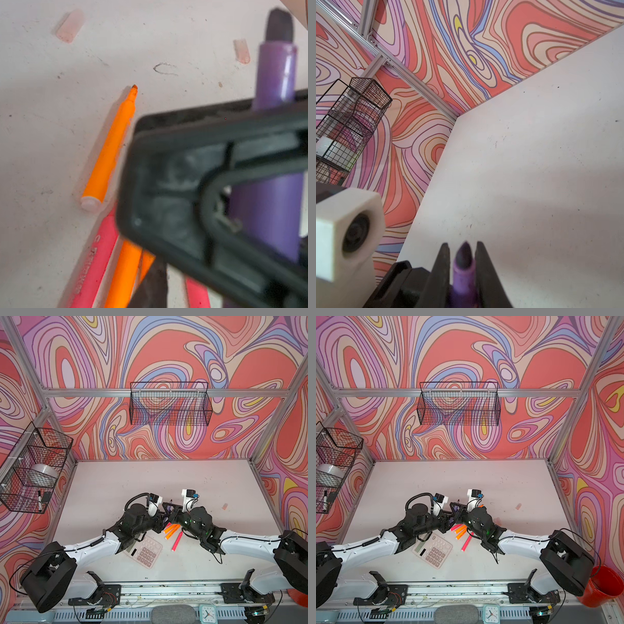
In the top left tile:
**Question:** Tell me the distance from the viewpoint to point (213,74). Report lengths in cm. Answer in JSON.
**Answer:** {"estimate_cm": 36.7}

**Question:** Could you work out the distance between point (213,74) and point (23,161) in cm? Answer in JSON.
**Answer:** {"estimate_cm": 22.9}

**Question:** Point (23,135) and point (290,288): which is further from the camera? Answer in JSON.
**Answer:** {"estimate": "point (23,135)"}

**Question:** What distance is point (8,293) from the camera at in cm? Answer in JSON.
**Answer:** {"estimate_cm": 21.6}

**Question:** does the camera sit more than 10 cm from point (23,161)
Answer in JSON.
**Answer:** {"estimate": true}

